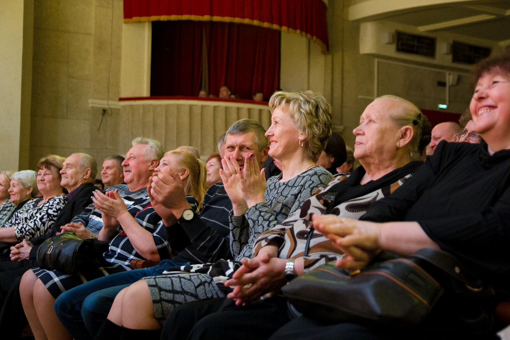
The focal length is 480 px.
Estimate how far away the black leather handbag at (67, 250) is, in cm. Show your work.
Edges: (38, 249), (106, 263)
Physical span ~ 31.9 cm
Span in the image = sqrt((106 - 38)**2 + (263 - 249)**2) = 69 px
Distance = focal length * physical span / span in the image = 480 * 31.9 / 69 = 221.9 cm
